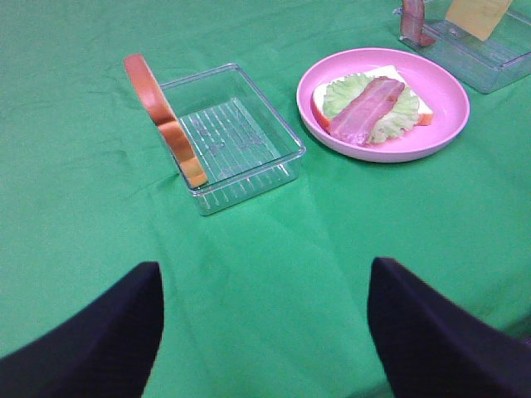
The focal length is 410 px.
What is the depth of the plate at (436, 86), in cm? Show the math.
Actual size ≈ 20.7 cm
Edge pixels: (298, 104), (469, 104)
Size in the image = 469 - 298 = 171 px
Depth = focal length * actual size / size in the image = 410 * 20.7 / 171 = 49.6 cm
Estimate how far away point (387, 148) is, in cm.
49.2
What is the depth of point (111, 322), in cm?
8.4
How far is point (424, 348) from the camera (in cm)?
8.6
